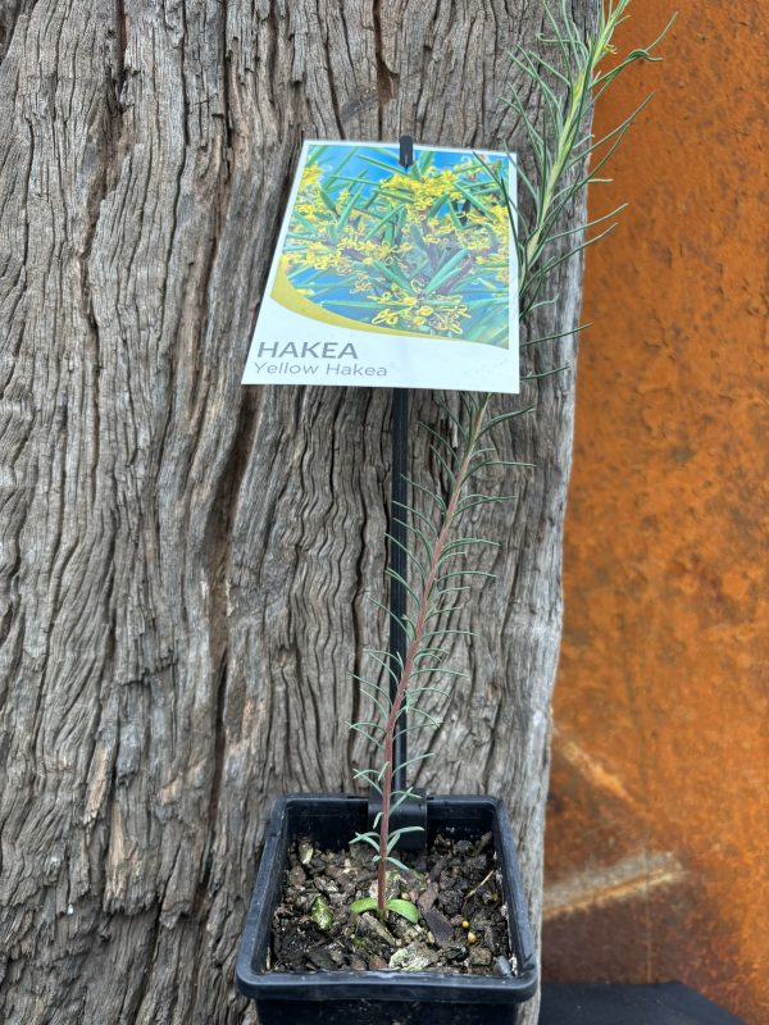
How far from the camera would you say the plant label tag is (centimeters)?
It's roughly 30.1 centimeters from the lens.
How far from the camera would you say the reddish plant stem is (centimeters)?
28.1 centimeters or so.
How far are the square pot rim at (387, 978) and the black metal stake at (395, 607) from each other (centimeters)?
Roughly 9.7 centimeters in a straight line.
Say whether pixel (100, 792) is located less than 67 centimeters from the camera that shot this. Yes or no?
yes
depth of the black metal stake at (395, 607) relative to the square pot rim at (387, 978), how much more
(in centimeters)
Looks like 5.8 centimeters.
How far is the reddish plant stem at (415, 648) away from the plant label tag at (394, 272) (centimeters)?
Somewhere around 10.1 centimeters.
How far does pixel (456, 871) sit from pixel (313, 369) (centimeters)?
Around 13.8 centimeters, point to point.
